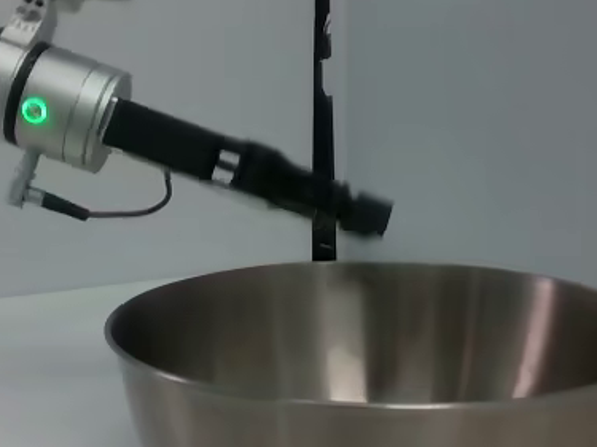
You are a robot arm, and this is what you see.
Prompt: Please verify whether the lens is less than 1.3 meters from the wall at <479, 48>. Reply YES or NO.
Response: YES

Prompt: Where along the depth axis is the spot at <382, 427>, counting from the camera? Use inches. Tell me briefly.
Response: Measured from the camera, the spot at <382, 427> is 11.9 inches away.

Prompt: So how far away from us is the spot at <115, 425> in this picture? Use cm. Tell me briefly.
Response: Along the camera's viewing axis, the spot at <115, 425> is 55.0 centimeters out.

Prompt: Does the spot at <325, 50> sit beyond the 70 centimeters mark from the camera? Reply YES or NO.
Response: YES

